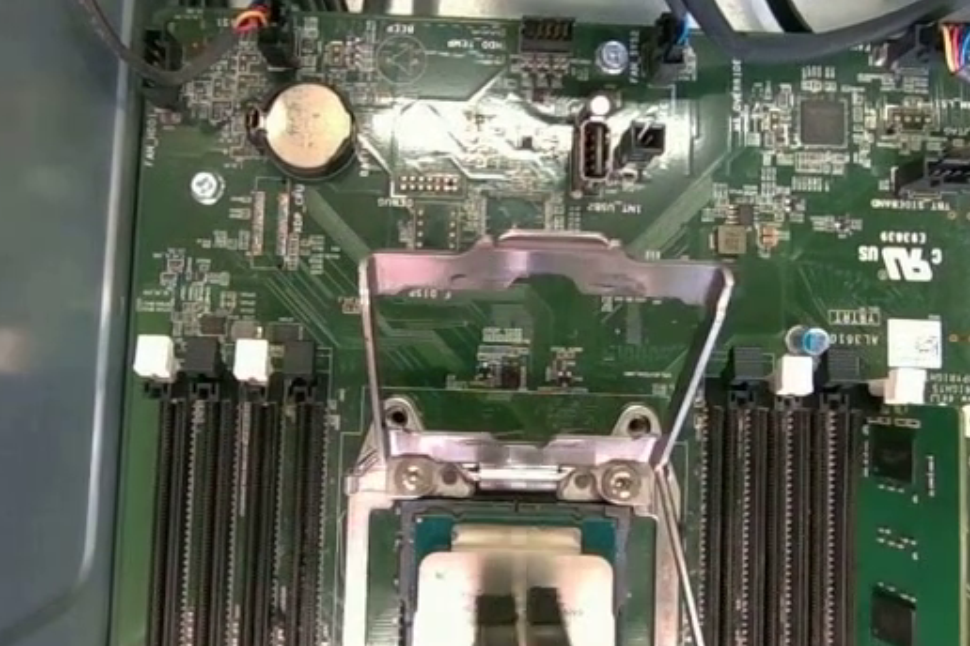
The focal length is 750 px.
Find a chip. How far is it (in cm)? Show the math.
Location: (891, 613)
Edge pixels: (892, 592), (892, 645)
Size in the image = 645 - 592 = 53 px
True size ≈ 1.1 cm
Distance = focal length × true size / size in the image = 750 × 1.1 / 53 = 15.6 cm
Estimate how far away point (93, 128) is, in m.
0.157
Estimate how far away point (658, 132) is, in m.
0.169
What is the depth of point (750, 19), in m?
0.194
